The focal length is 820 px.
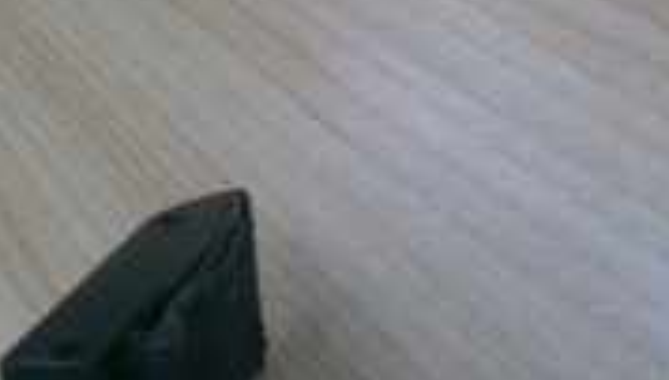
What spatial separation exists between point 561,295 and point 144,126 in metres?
0.07

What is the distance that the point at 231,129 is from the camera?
13.3 centimetres

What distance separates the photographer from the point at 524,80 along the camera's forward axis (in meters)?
0.13

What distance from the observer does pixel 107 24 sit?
0.479 feet

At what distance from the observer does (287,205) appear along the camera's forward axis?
0.410 feet

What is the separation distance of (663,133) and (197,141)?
0.07 meters

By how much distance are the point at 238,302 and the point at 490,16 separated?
7.2cm

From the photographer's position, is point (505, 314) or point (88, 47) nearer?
point (505, 314)

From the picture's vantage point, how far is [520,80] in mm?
129

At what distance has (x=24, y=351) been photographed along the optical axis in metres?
0.07

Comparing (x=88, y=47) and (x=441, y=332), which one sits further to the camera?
(x=88, y=47)

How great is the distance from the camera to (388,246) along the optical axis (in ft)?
0.39

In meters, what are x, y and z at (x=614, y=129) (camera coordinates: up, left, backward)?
(0.009, -0.043, -0.122)

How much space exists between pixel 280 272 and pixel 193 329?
4.6 centimetres

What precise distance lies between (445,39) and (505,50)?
0.01 meters

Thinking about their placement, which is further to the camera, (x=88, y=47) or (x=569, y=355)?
(x=88, y=47)

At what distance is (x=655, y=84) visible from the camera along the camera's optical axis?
0.12 meters

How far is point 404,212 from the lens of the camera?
12.1cm

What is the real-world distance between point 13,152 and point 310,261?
0.05 meters

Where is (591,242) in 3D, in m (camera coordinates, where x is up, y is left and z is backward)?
(-0.008, -0.037, -0.115)

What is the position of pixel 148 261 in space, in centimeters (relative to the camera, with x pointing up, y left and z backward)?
(-0.6, 1.6, -7.8)
